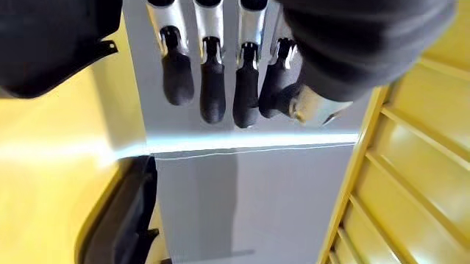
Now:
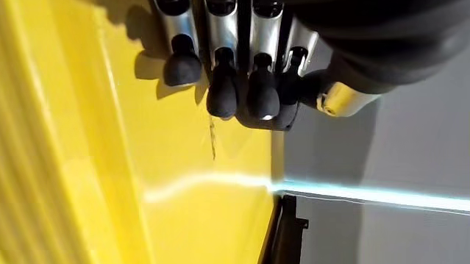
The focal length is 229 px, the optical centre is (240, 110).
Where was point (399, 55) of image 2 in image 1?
on the gripper
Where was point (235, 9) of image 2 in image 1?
moved
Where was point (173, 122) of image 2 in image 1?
out of view
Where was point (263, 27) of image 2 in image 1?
moved
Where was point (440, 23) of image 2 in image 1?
on the gripper
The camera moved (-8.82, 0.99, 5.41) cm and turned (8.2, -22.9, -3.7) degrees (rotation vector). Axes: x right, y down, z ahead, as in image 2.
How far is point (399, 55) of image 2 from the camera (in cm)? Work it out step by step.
Same point in image 1: it moves with the camera, so can't triangulate
Estimated depth ≈ 5.8 cm
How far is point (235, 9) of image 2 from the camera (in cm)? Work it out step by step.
Same point in image 1: it moved, so can't triangulate
Estimated depth ≈ 10.0 cm
